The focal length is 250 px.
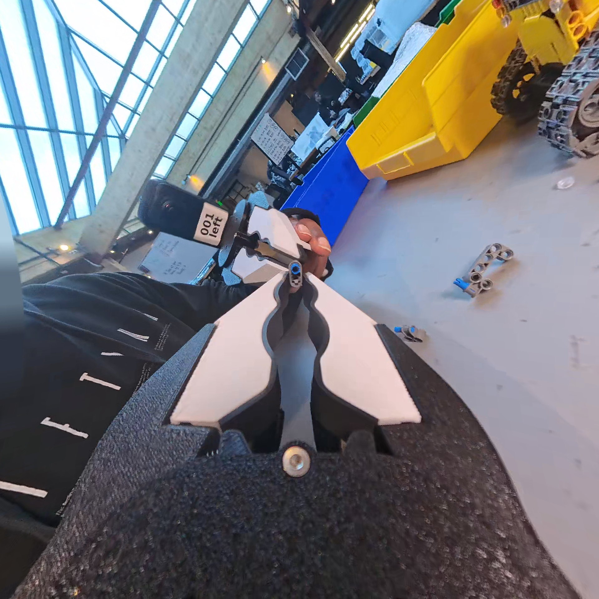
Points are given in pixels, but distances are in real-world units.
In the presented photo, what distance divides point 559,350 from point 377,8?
4.513 m

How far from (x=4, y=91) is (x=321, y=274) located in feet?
19.862

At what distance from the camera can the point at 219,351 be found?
0.083m

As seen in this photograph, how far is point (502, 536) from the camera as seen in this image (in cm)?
4.4

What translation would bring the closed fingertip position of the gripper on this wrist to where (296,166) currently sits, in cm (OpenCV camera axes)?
(-2.4, -117.6, 209.1)

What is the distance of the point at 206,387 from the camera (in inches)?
2.80

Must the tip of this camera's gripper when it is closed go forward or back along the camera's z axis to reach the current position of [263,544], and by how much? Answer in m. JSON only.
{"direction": "back", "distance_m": 0.112}

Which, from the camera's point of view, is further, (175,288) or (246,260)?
(175,288)

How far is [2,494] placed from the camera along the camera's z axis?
0.535 feet

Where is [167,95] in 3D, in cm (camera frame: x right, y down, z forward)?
(-219.1, -338.3, 417.7)

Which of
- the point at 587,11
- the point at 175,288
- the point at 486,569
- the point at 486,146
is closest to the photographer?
the point at 486,569

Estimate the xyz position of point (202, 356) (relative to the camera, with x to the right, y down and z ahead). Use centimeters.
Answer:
(-3.1, 1.8, 8.1)

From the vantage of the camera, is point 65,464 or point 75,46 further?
point 75,46

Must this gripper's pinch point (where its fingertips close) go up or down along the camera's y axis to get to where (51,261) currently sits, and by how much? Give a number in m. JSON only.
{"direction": "up", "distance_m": 0.675}

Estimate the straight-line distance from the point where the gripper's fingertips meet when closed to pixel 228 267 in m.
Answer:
0.125

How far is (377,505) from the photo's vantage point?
4.6cm

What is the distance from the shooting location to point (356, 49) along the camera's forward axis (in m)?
4.337

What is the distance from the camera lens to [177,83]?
13.471ft

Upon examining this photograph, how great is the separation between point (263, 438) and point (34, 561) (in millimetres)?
153

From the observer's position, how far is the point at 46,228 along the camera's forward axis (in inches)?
189.81

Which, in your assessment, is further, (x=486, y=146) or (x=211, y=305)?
(x=211, y=305)

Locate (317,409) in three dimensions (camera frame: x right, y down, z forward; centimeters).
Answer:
(0.6, 3.4, 7.8)

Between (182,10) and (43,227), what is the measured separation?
15.633 feet

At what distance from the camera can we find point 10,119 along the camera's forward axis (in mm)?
3729

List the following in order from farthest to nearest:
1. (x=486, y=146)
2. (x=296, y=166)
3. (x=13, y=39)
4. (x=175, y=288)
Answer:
(x=13, y=39)
(x=296, y=166)
(x=175, y=288)
(x=486, y=146)

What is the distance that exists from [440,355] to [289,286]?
115 mm

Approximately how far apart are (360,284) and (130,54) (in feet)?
21.020
